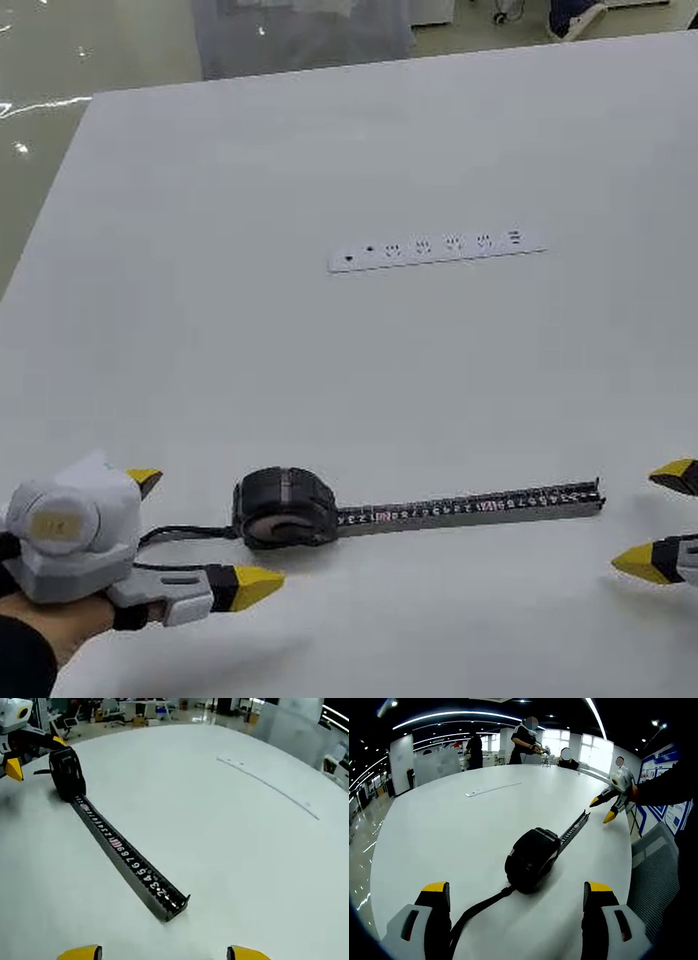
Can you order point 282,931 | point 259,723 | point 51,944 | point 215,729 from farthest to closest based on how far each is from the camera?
point 259,723
point 215,729
point 282,931
point 51,944

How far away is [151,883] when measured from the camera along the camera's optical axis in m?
0.163

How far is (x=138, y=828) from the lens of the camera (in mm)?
230

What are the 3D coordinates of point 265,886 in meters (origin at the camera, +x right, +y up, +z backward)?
(0.104, -0.061, -0.185)

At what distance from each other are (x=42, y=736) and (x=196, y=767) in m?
0.342

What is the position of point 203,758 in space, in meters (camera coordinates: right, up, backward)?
(0.070, 0.173, -0.430)

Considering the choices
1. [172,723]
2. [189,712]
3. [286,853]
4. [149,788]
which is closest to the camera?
[286,853]

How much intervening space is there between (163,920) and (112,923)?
4.6cm

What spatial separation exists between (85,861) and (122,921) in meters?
0.081

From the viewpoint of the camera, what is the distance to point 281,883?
19.0 centimetres

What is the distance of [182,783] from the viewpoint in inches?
12.77

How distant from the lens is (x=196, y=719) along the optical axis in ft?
13.713

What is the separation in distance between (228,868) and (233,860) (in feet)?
0.055

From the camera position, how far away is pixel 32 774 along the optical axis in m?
0.351

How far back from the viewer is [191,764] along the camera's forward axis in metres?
0.393

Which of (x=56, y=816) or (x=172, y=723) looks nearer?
(x=56, y=816)

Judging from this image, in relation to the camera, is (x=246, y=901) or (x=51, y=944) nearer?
(x=51, y=944)

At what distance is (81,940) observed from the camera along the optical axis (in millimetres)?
124

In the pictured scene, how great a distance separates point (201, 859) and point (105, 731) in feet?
12.972

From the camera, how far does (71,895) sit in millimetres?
154

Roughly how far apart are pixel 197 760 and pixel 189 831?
0.821 feet

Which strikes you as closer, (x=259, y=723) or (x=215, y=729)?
(x=215, y=729)

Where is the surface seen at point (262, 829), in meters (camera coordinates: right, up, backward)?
(0.131, 0.003, -0.258)
